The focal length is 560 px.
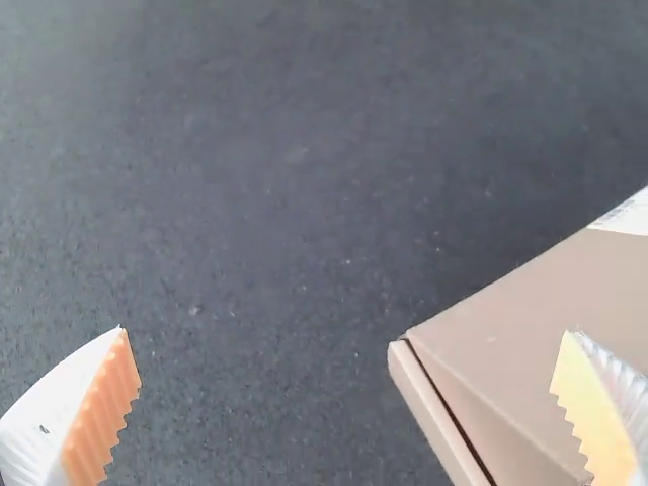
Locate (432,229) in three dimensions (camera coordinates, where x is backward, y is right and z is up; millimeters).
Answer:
(-326, 49, 14)

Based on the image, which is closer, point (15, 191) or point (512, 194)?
point (512, 194)

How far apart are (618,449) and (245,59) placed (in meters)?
0.37

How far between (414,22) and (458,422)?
0.31 meters

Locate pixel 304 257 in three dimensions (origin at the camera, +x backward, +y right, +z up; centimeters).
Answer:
(-32.4, -2.6, -0.3)

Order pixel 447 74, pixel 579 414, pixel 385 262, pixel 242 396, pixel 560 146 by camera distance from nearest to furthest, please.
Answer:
pixel 579 414 < pixel 242 396 < pixel 385 262 < pixel 560 146 < pixel 447 74

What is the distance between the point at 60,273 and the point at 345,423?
0.696 ft

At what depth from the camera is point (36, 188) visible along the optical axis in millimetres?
358

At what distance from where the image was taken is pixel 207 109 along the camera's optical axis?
0.37 metres

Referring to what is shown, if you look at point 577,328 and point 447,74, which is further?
point 447,74

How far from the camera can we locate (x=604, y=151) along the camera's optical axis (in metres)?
0.34

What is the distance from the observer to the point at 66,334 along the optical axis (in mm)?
314

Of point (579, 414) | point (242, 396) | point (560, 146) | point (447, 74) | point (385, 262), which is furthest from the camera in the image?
point (447, 74)

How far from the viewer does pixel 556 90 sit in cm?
36.1

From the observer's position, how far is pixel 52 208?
0.35 meters

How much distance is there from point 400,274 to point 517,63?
0.612 feet

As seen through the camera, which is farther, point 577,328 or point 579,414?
point 577,328

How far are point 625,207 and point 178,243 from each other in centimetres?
25.5

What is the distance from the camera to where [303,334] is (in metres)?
0.31

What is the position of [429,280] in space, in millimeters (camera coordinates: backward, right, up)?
(-315, 46, -16)

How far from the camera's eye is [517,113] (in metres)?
0.35

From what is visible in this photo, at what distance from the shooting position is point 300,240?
12.93 inches

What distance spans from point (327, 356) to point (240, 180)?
0.12 metres
